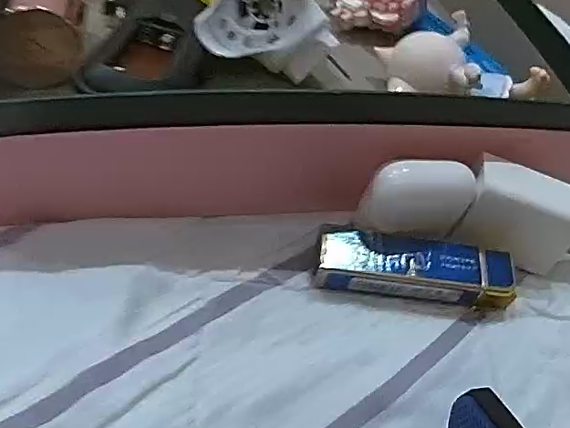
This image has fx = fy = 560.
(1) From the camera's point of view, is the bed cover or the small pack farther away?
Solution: the small pack
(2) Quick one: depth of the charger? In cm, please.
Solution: ~19.0cm
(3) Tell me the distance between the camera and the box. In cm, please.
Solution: ~20.3cm
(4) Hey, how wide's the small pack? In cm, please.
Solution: ~2.2cm
